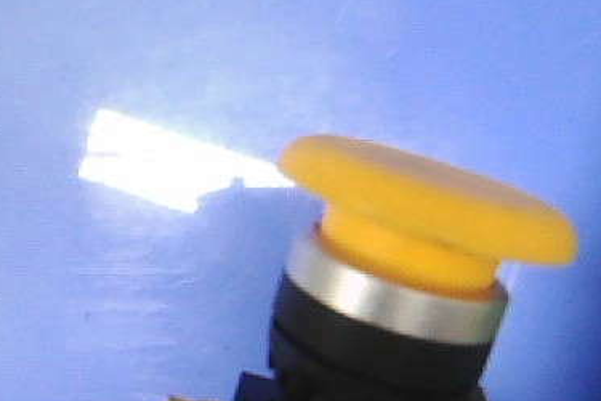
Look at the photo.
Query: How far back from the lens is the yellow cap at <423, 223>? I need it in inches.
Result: 3.8 in
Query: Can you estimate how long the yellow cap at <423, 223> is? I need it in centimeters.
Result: 3.4 cm
